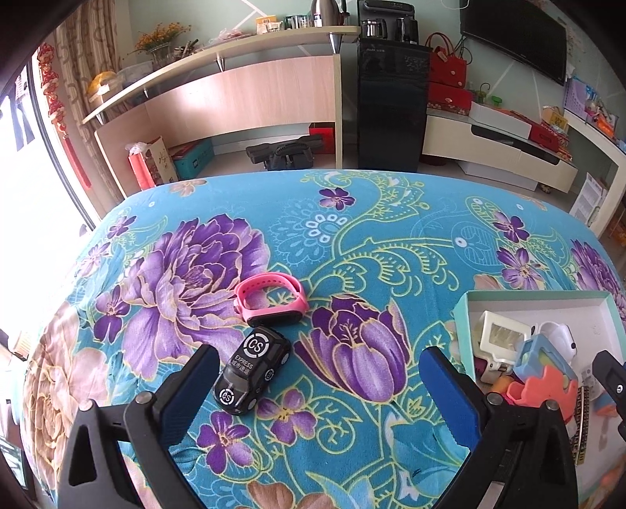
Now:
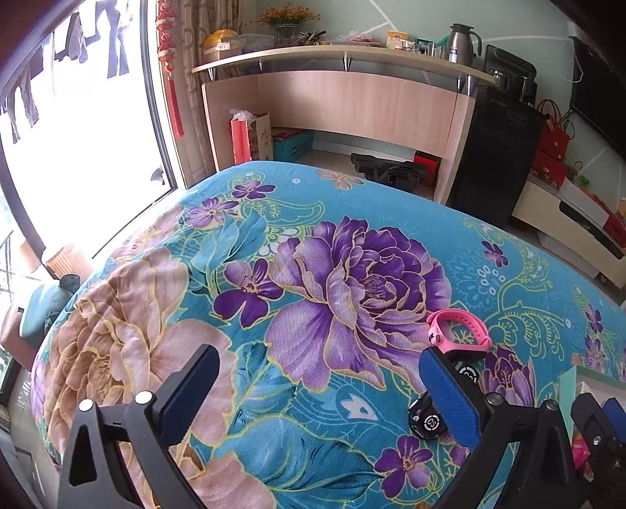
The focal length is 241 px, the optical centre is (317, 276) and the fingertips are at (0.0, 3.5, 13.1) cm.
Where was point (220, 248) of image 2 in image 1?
[96, 287]
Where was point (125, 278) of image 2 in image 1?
[47, 333]
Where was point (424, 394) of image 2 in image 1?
[224, 368]
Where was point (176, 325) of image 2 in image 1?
[76, 356]
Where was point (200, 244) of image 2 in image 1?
[86, 288]
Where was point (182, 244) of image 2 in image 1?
[75, 293]
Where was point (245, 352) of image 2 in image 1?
[112, 362]
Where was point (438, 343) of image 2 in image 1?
[241, 315]
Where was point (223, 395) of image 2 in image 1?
[102, 397]
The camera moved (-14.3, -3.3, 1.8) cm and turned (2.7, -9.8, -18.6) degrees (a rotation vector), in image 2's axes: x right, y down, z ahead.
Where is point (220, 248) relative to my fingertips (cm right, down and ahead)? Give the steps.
In image 1: (96, 287)
Lens distortion: too large to triangulate
Depth by eye ≈ 25.7 cm
Right of the camera ≈ -11.1 cm
Down from the camera ≈ -3.2 cm
Offset = (right, down, depth) − fingertips = (-11.1, -3.2, 25.7) − (0.0, 3.5, 13.1) = (-11.1, -6.7, 12.6) cm
Between the fingers? no
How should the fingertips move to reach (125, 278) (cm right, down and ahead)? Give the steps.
In image 1: (47, 333)
Lens distortion: too large to triangulate
Depth by eye ≈ 20.9 cm
Right of the camera ≈ -21.9 cm
Down from the camera ≈ 0.2 cm
Offset = (right, down, depth) − fingertips = (-21.9, 0.2, 20.9) − (0.0, 3.5, 13.1) = (-21.9, -3.3, 7.8) cm
Between the fingers? no
